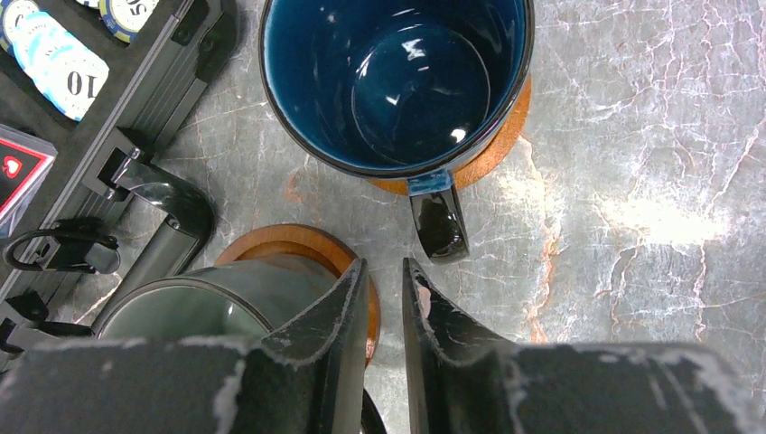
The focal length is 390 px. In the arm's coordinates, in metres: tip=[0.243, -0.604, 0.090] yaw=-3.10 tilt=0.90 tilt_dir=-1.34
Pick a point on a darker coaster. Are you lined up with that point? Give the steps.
Darker coaster: at (288, 240)
Where the gripper would land if it went straight down: (414, 250)
Error right in the picture ≈ -0.071 m
Error up in the picture ≈ 0.006 m
Picture right, in the arm's axes = (cos(yaw), sin(yaw)) = (cos(-3.10), sin(-3.10)) = (-0.999, -0.042)
Picture up, in the arm's axes = (-sin(yaw), cos(yaw)) = (0.042, -0.999)
Move = error right × picture right + error up × picture up = -0.071 × (-0.999, -0.042) + 0.006 × (0.042, -0.999) = (0.071, -0.003) m
New position = tip + move = (0.243, -0.604) + (0.071, -0.003) = (0.314, -0.607) m
Distance to move = √(0.071² + (-0.003)²) = 0.071 m
Lined up (within 0.02 m)? 0.071 ≥ 0.02, so no
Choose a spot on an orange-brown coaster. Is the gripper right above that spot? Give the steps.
Orange-brown coaster: at (500, 149)
Where the gripper would land if it went straight down: (414, 250)
Error right in the picture ≈ 0.046 m
Error up in the picture ≈ 0.053 m
Picture right, in the arm's axes = (cos(yaw), sin(yaw)) = (cos(-3.10), sin(-3.10)) = (-0.999, -0.042)
Picture up, in the arm's axes = (-sin(yaw), cos(yaw)) = (0.042, -0.999)
Move = error right × picture right + error up × picture up = 0.046 × (-0.999, -0.042) + 0.053 × (0.042, -0.999) = (-0.044, -0.055) m
New position = tip + move = (0.243, -0.604) + (-0.044, -0.055) = (0.199, -0.659) m
Distance to move = √((-0.044)² + (-0.055)²) = 0.070 m
Lined up (within 0.02 m)? 0.070 ≥ 0.02, so no
